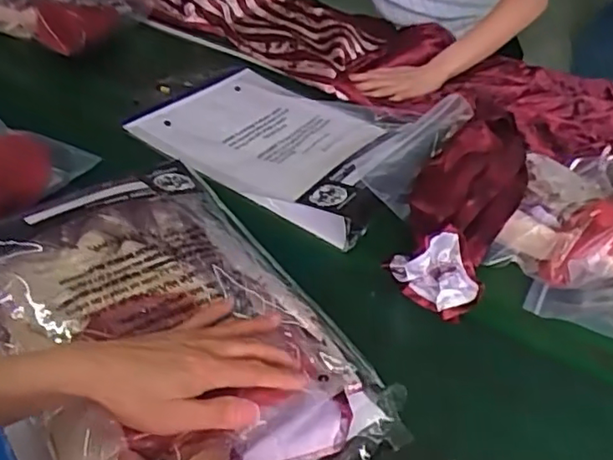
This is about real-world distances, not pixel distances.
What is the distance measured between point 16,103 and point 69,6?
193 mm

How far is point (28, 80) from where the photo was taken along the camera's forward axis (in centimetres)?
103.4

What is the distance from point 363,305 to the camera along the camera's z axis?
0.733m

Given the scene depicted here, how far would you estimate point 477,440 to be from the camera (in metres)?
0.581

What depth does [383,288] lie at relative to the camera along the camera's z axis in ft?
2.372

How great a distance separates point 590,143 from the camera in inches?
38.26

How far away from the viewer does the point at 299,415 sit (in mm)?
534

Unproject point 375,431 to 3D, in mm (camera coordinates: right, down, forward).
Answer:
(62, 182, 562)

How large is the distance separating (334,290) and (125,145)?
390 millimetres

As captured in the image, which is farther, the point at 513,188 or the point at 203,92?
the point at 203,92

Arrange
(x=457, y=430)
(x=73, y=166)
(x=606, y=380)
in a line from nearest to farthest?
(x=457, y=430) < (x=606, y=380) < (x=73, y=166)

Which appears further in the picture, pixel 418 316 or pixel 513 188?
pixel 513 188

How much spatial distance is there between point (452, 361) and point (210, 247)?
0.931 ft

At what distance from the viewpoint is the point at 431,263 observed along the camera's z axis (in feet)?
2.250

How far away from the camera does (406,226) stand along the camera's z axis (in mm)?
779

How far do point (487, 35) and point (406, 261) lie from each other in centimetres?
54.4

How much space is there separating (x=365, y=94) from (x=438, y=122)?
0.630 feet

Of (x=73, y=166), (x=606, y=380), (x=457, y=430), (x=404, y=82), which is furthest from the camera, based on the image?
(x=404, y=82)

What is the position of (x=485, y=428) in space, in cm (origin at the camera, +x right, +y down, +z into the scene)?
(17.1, 19.0, 59.4)

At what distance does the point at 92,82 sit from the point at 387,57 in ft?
1.787

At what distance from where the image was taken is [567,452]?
57.7 centimetres

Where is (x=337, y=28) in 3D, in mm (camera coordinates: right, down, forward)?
(62, -406, 1252)

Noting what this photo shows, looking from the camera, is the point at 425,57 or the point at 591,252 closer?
the point at 591,252
